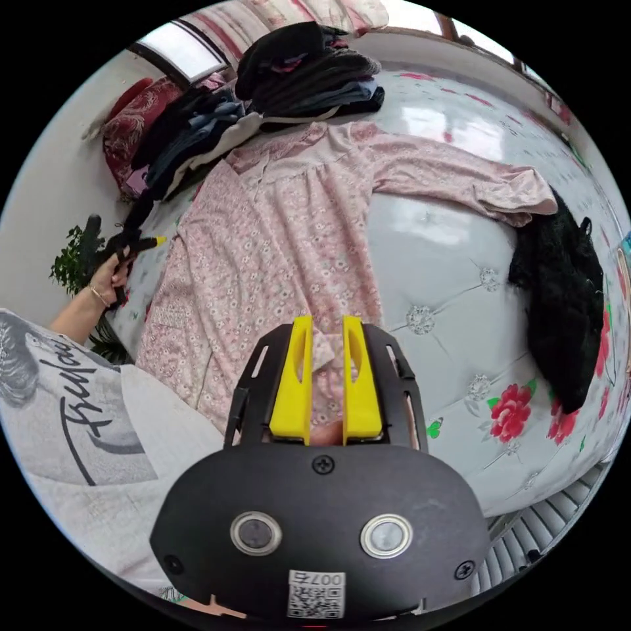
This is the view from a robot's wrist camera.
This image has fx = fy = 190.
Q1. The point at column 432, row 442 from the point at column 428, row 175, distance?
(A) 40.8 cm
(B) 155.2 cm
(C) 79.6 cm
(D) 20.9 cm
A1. A

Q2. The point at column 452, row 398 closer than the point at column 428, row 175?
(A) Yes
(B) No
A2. A

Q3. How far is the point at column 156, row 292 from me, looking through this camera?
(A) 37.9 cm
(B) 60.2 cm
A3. A

